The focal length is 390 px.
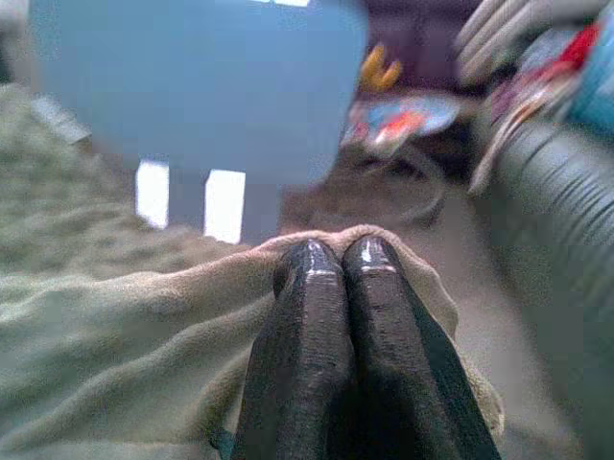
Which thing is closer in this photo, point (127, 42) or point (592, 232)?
point (127, 42)

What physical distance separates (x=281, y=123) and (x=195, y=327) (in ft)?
1.06

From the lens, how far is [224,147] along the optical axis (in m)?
0.42

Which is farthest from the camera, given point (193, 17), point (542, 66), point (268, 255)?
point (542, 66)

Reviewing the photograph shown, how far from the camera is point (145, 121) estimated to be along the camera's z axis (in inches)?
16.70

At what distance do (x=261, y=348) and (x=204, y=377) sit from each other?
4.1cm

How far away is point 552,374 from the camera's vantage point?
0.76m

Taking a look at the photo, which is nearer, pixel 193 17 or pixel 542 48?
pixel 193 17

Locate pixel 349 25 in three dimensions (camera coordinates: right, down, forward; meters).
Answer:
(0.038, -0.186, 0.363)

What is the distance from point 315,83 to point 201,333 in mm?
327

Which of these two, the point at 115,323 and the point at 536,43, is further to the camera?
the point at 536,43

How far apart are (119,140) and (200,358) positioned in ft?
1.33

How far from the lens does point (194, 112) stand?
1.350 feet

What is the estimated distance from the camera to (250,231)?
0.44 m

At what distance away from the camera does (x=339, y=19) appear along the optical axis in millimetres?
363

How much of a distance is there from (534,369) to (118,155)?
877mm

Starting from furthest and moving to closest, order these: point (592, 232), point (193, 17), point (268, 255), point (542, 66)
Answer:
point (542, 66) > point (592, 232) > point (193, 17) > point (268, 255)

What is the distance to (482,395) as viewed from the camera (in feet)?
0.34

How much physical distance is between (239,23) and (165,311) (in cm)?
35.2

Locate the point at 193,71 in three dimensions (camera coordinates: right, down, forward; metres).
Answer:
(-0.119, -0.158, 0.399)

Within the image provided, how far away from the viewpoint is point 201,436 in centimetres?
9.1

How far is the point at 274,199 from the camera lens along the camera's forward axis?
1.397 feet

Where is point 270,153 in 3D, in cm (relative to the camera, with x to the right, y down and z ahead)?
(-4.1, -7.5, 41.0)
